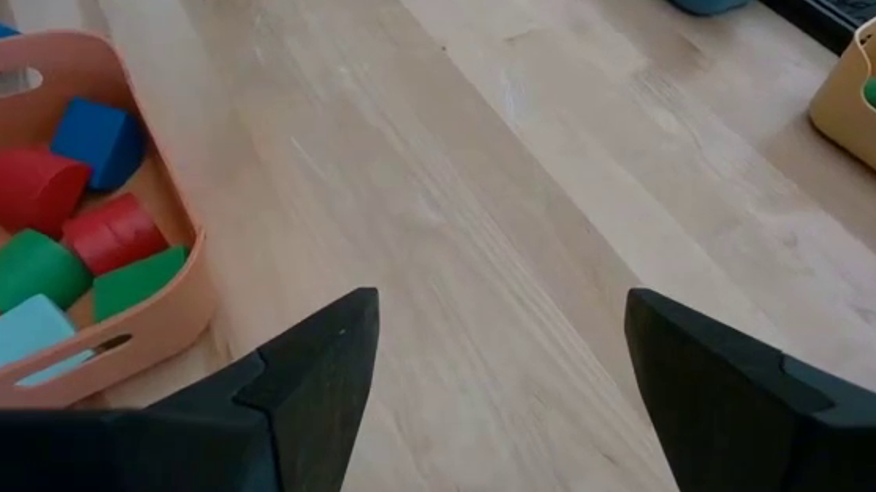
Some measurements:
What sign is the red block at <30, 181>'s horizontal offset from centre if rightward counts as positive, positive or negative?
negative
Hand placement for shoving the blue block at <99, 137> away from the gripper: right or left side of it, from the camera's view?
right
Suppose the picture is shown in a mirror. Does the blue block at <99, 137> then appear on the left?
no
